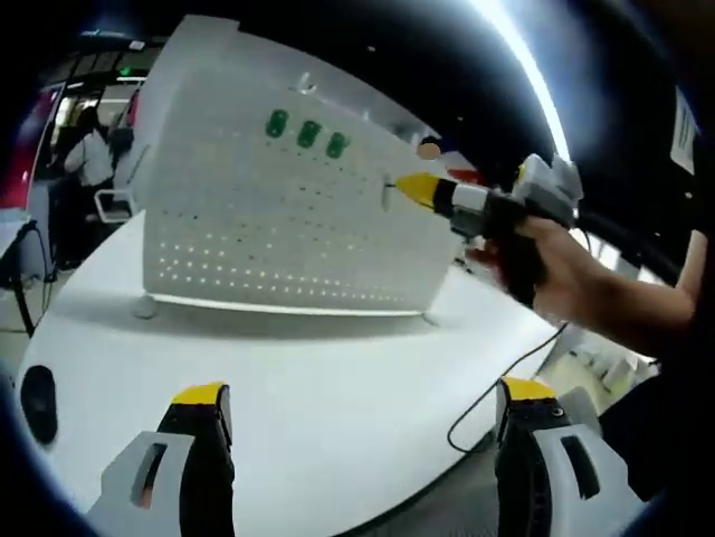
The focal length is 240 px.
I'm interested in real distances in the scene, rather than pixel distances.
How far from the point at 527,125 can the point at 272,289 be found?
3662mm

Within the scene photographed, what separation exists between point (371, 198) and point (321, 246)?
0.421 feet

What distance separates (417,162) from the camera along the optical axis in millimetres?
436

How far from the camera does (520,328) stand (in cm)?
96.9

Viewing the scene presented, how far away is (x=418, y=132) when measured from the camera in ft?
9.068

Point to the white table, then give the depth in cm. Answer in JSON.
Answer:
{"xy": [336, 403], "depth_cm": 28.6}

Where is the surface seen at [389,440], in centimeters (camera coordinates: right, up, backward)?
(3.6, -21.2, -24.9)

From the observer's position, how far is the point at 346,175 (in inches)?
14.94

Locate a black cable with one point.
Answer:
[476, 403]

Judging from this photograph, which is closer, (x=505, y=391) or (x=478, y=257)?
(x=505, y=391)

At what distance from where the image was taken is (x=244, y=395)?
0.772 feet

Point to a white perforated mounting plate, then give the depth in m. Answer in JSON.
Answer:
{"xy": [278, 241], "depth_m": 0.373}

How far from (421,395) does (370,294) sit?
0.257m

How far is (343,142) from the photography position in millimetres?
347

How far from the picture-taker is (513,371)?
1.715 feet

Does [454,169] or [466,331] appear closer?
[466,331]

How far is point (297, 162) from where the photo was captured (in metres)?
0.329

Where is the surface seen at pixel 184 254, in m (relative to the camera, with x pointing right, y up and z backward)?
(-0.274, 0.030, -0.295)

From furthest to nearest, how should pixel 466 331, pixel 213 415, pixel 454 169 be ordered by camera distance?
pixel 454 169 > pixel 466 331 > pixel 213 415

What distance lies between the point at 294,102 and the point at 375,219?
0.264m
